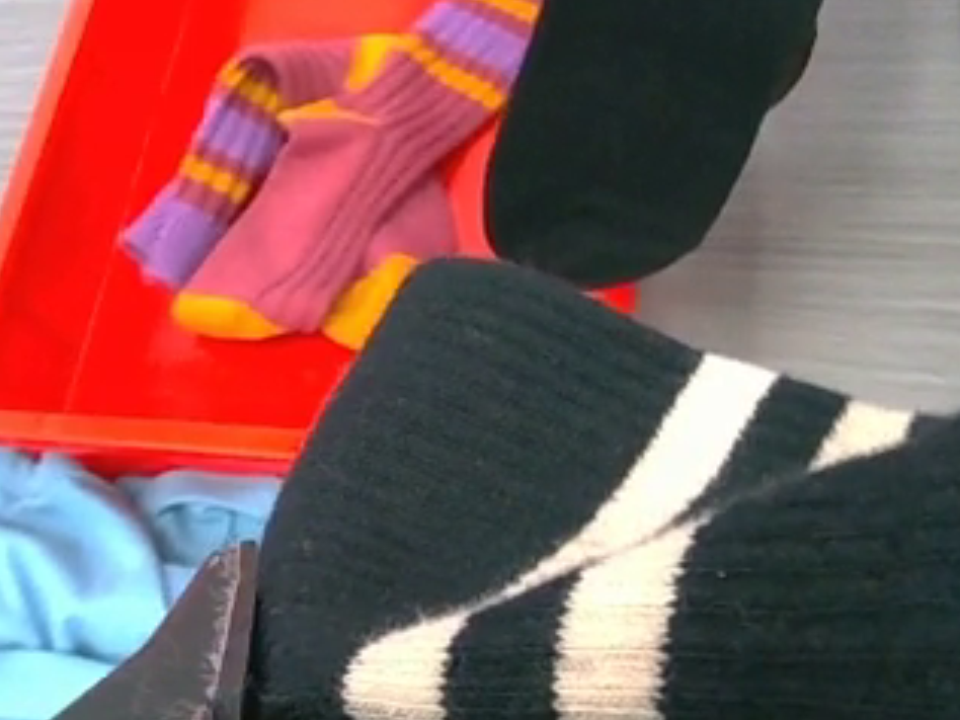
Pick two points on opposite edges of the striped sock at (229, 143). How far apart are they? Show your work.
Actual size ≈ 13.8 cm
Endpoints: (137, 264), (305, 44)
Size in the image = √((305 − 137)² + (264 − 44)²) = 277 px
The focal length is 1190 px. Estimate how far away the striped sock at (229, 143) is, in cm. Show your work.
Depth = focal length × actual size ÷ size in the image = 1190 × 13.8 ÷ 277 = 59.3 cm
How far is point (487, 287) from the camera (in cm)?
13.1
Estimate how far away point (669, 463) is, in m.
0.114
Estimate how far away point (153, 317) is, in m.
0.602
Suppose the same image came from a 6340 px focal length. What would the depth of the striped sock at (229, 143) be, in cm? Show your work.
Depth = focal length × actual size ÷ size in the image = 6340 × 13.8 ÷ 277 = 315.9 cm
